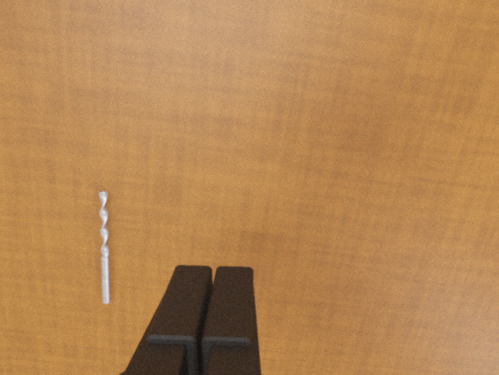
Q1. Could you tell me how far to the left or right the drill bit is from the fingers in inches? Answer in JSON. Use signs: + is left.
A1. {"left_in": 2.1}

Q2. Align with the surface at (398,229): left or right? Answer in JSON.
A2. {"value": "right"}

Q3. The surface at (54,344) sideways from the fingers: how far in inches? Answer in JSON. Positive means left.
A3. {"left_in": 3.4}

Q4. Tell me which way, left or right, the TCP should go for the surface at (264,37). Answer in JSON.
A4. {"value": "right"}

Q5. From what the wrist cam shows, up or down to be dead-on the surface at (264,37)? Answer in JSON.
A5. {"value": "up"}

